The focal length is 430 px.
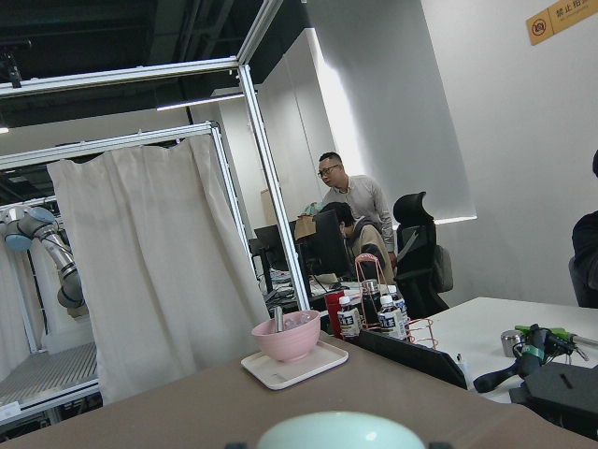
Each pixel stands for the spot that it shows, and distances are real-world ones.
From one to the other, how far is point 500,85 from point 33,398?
9.945 feet

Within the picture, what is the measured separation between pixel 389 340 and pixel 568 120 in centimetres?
211.7

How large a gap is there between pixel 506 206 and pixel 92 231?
8.421 feet

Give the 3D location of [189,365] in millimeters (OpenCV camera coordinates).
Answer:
(-465, 596, 1812)

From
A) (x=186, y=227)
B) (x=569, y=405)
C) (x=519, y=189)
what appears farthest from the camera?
(x=519, y=189)

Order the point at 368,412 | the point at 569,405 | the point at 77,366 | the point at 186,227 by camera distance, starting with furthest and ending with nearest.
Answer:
the point at 77,366 > the point at 186,227 > the point at 368,412 > the point at 569,405

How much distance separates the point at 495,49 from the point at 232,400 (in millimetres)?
2720

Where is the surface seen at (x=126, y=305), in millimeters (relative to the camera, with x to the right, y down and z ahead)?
(-715, 339, 1780)

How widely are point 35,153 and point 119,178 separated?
0.32m

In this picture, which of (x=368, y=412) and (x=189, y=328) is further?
(x=189, y=328)

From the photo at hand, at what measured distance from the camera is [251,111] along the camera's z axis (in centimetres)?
140.8

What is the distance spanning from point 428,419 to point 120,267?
1445 mm

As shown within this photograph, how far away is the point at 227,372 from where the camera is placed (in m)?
1.22

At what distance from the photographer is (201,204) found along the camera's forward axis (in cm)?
193.9

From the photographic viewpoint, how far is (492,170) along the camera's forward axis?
300.6cm

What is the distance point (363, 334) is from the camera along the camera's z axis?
113.3 cm

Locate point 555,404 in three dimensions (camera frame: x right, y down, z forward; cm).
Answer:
(37.3, 26.5, 62.9)

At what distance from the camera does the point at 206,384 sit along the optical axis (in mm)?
1168

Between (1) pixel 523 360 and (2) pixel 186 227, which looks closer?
(1) pixel 523 360

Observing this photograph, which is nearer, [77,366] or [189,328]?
[189,328]

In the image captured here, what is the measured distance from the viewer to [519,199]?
2.86 m

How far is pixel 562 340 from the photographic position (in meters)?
0.92

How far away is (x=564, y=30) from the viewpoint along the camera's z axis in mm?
2345
